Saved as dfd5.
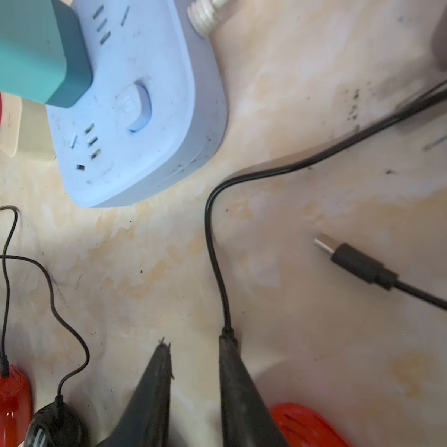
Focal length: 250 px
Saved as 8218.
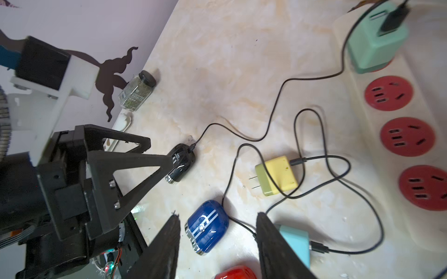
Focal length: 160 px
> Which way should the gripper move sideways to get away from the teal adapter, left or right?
left
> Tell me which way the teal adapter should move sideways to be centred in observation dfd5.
right
